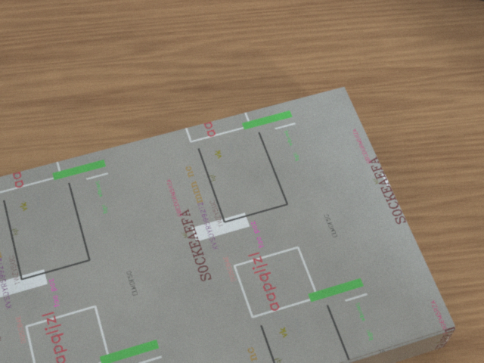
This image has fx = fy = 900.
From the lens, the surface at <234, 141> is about seventeen inches away.
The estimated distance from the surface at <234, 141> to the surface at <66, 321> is five inches.
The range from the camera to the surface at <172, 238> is sixteen inches.
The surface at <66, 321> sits fifteen inches from the camera.
